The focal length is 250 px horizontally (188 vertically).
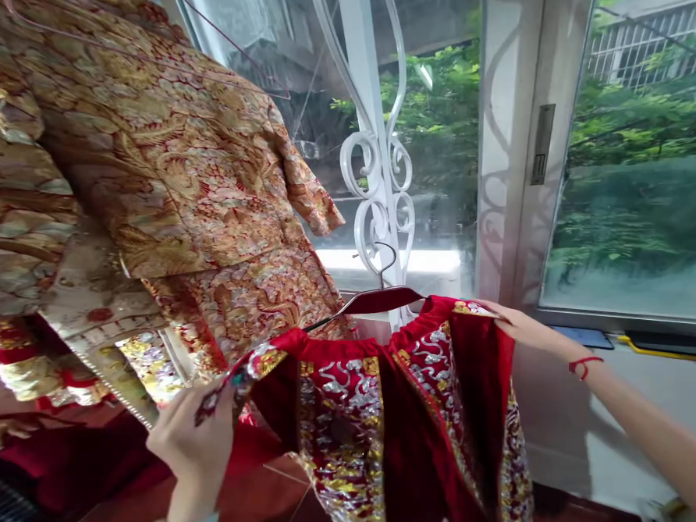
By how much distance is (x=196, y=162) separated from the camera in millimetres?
429

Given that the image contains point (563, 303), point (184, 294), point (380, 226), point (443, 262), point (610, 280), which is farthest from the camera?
point (443, 262)

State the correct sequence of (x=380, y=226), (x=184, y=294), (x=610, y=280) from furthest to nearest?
(x=610, y=280) → (x=184, y=294) → (x=380, y=226)

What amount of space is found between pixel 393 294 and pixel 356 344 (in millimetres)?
106

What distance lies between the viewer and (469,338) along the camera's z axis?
45.0 centimetres

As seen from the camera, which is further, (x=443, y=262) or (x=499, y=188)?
(x=443, y=262)

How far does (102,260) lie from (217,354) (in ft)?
0.90

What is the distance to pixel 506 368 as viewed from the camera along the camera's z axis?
0.42 meters

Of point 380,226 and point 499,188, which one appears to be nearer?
point 380,226

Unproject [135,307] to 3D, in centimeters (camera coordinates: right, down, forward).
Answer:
(-34.9, 10.1, 46.5)

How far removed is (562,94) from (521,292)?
0.56 m

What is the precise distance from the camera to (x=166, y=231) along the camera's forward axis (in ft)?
1.32

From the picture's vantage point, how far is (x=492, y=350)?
45.3 cm

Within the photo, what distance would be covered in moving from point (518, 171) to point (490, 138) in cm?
10.5

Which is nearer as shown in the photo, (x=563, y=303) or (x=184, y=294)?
(x=184, y=294)

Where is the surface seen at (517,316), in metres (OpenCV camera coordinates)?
(0.271, 0.118, 0.373)

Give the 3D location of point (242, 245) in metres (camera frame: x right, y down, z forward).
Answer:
(-0.193, -0.041, 0.492)

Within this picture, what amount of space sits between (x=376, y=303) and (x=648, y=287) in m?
0.67

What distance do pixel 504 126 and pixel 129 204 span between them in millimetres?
661

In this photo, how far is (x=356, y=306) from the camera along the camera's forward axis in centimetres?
34.5

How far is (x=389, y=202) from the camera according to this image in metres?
0.35

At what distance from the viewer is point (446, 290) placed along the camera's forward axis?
0.73 meters

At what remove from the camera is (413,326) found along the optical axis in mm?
376
